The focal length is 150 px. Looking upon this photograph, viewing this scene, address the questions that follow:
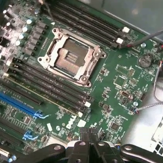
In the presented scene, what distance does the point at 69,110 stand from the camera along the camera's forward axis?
265 millimetres

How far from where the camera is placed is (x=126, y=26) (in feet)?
0.864

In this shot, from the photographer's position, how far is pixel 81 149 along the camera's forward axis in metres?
0.098

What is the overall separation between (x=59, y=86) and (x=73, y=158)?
18.5cm

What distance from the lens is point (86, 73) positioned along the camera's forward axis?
0.262 m

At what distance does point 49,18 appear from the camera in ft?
0.875

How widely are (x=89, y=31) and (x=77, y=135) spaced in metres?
0.182

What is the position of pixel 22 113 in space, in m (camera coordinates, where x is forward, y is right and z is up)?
(0.270, -0.105, -0.057)

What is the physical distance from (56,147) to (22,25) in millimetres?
236

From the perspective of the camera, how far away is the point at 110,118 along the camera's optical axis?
10.52 inches

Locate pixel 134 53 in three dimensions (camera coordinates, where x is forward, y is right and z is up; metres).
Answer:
(0.265, 0.091, 0.047)

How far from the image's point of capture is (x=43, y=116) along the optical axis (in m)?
0.257

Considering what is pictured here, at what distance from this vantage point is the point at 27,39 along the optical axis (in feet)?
0.879

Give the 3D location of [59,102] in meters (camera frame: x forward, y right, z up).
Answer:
(0.267, -0.038, -0.037)

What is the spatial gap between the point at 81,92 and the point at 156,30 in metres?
0.153

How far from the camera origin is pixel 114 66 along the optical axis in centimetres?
26.6

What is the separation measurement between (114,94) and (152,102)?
0.072 m

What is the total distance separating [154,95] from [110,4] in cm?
16.8
